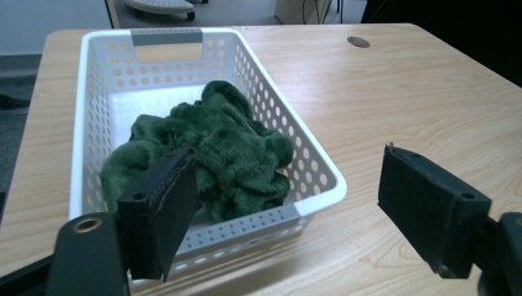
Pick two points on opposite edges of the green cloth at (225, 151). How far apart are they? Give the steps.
Physical size ≈ 12.4 cm
Edge pixels: (128, 142), (291, 158)
Size in pixels = sqrt((291 - 128)^2 + (158 - 142)^2) = 164 px
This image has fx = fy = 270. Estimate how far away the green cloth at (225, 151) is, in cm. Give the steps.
Depth = focal length * physical size / size in pixels = 270 * 12.4 / 164 = 20.4 cm
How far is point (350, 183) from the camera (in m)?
0.288
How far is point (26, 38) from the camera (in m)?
1.199
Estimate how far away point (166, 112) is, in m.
0.319
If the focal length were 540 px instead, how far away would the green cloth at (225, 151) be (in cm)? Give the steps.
Depth = focal length * physical size / size in pixels = 540 * 12.4 / 164 = 40.8 cm
